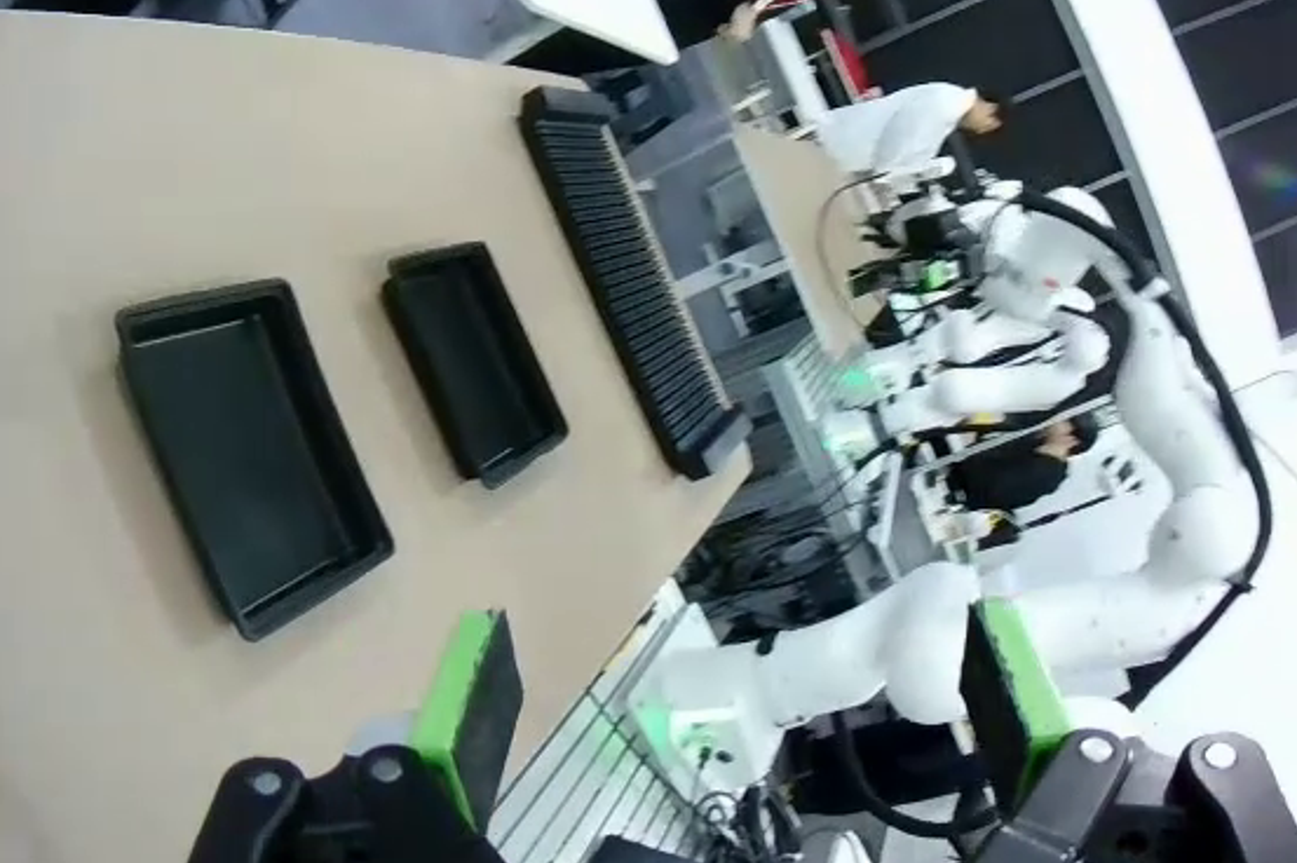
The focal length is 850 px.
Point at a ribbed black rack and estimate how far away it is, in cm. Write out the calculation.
Location: (697, 427)
Edge pixels: (552, 90), (718, 468)
Apparent span = sqrt((718 - 552)**2 + (468 - 90)**2) = 413 px
Actual span ~ 48.2 cm
Depth = focal length * actual span / apparent span = 850 * 48.2 / 413 = 99.2 cm
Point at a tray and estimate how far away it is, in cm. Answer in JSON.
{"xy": [275, 505], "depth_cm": 46.8}
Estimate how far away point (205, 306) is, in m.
0.441
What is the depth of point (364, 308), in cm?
62.8
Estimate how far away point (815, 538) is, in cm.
218.9
